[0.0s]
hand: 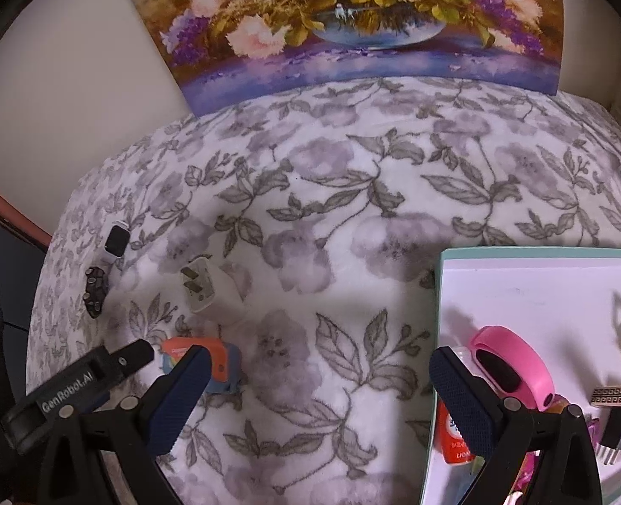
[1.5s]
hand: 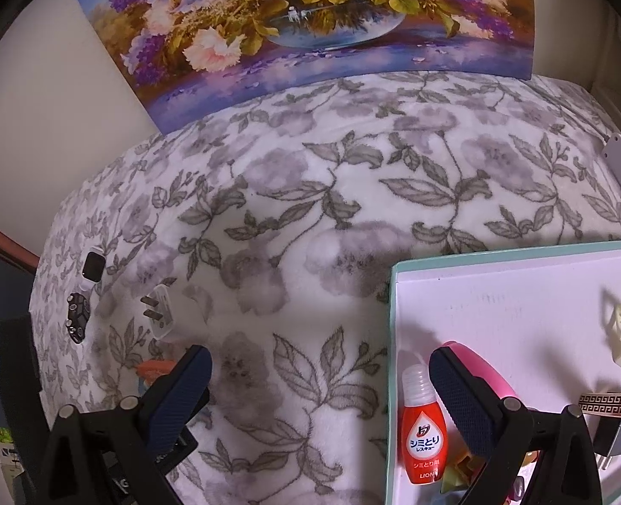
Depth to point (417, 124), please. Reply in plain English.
It's about 22.3 cm away.
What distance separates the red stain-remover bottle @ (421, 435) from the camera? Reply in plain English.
The camera is 10.8 cm from the red stain-remover bottle @ (421, 435).
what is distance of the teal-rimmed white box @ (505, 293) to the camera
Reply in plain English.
14.2 cm, roughly.
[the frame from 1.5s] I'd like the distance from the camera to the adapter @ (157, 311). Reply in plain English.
Roughly 16.7 cm.
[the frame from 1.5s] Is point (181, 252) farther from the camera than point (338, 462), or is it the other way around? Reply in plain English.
Point (181, 252) is deeper.
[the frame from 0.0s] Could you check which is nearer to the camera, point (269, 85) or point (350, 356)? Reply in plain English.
I'd say point (350, 356).
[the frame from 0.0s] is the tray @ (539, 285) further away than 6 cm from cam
Yes.
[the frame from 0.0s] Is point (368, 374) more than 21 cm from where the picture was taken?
No.
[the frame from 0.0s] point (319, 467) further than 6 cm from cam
Yes.
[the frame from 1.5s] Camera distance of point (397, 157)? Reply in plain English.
Approximately 21.0 cm.
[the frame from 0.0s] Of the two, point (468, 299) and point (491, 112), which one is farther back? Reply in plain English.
Point (491, 112) is further away.
